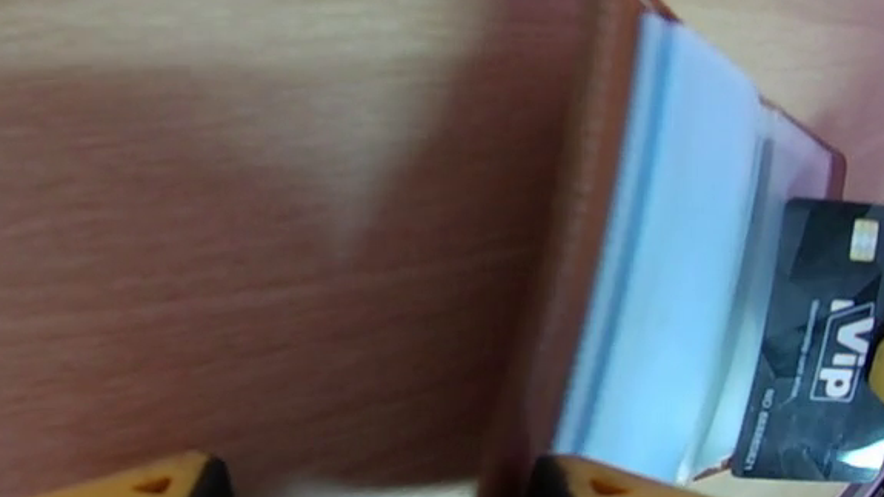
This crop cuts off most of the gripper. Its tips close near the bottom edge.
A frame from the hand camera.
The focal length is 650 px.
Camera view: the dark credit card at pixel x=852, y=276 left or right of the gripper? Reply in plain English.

The dark credit card at pixel x=852, y=276 is positioned to the gripper's right.

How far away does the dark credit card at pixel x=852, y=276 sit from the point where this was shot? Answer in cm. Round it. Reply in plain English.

The camera sees the dark credit card at pixel x=852, y=276 at a depth of 14 centimeters.

